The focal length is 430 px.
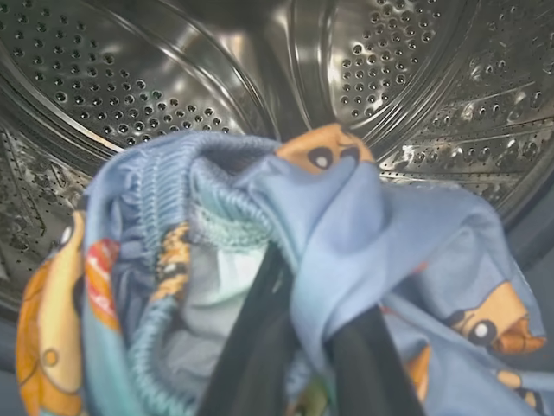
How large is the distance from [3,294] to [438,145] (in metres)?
0.36

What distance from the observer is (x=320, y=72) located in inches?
16.33

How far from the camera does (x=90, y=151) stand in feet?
1.43

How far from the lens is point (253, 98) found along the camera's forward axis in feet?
1.39

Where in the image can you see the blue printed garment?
(365, 220)

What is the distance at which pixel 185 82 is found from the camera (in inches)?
16.17

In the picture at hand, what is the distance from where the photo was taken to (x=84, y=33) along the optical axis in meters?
0.38

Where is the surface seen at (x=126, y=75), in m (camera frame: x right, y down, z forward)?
(-0.143, -0.126, 0.405)

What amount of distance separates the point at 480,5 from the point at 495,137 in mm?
136

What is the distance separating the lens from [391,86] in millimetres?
441

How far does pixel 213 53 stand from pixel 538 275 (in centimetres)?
32.6

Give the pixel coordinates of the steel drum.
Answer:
(113,80)

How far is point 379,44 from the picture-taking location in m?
0.41

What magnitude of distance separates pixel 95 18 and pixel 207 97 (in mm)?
119

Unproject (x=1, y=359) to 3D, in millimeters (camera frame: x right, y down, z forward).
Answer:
(-117, 64, 196)

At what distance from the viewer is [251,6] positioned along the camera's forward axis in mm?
360
